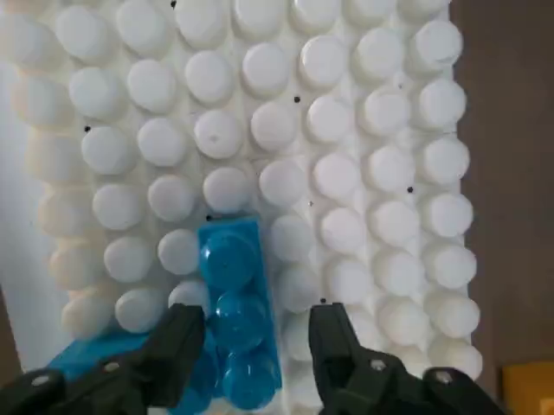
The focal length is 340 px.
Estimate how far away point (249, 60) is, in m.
0.179
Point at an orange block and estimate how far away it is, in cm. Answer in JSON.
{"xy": [528, 384], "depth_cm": 22.9}
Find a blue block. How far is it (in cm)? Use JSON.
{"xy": [231, 257], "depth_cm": 15.2}
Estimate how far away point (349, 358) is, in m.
0.103
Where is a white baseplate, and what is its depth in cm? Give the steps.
Pixel: (305, 114)
Opposite edges: (40, 206), (471, 206)
Size in the image = 471 − 40 = 431 px
Physical size ≈ 24.4 cm
Distance = focal length × physical size ÷ size in the image = 340 × 24.4 ÷ 431 = 19.2 cm
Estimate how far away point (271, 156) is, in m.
0.192
